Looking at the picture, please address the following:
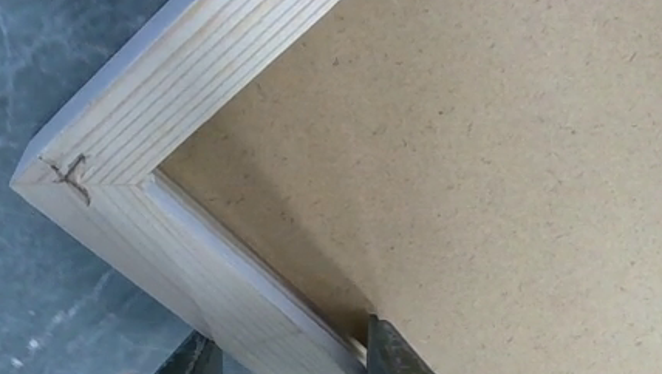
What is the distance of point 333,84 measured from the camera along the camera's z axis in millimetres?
127

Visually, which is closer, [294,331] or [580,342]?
[294,331]

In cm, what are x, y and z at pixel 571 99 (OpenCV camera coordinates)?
(4.7, -1.7, 13.6)

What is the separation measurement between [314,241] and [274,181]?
0.017 metres

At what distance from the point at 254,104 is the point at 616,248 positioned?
0.089 meters

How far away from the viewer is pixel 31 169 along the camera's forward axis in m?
0.120

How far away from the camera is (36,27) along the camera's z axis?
120 mm

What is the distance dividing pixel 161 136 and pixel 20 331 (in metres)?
0.064

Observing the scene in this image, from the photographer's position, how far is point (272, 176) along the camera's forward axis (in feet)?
0.441

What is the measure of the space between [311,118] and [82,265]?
5.9 centimetres

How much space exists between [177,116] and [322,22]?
0.031 m

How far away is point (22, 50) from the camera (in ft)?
0.398

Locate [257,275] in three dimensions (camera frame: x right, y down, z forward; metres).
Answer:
(-0.016, 0.019, 0.140)

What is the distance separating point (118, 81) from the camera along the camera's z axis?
11.5cm

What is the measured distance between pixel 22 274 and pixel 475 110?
0.330 ft

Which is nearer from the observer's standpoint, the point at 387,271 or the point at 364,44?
the point at 364,44

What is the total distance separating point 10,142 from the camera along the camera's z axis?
12.8 centimetres

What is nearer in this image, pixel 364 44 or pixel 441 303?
pixel 364 44

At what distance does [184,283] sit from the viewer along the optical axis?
0.444 feet

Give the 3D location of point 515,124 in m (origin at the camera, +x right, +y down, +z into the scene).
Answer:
(0.036, -0.012, 0.136)

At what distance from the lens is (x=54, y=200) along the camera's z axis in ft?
0.403
